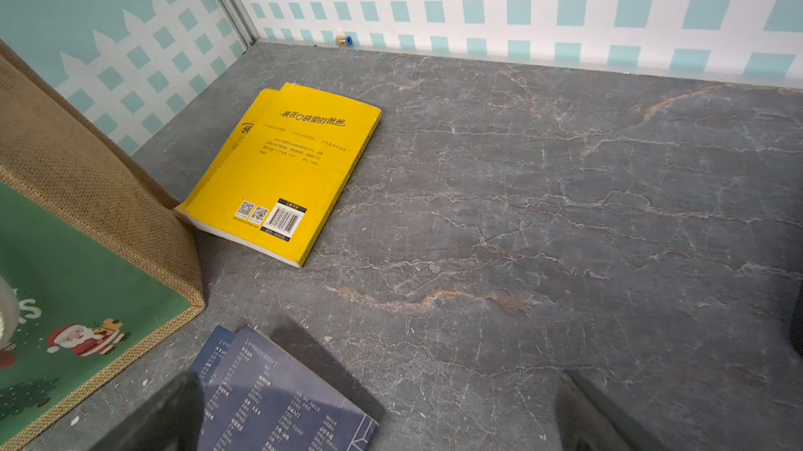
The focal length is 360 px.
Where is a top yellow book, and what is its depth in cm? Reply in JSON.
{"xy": [261, 199], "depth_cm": 38.5}
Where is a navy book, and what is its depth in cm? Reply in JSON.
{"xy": [286, 435], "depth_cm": 23.9}
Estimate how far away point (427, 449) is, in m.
0.24
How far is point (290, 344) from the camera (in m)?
0.31
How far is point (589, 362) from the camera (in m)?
0.24
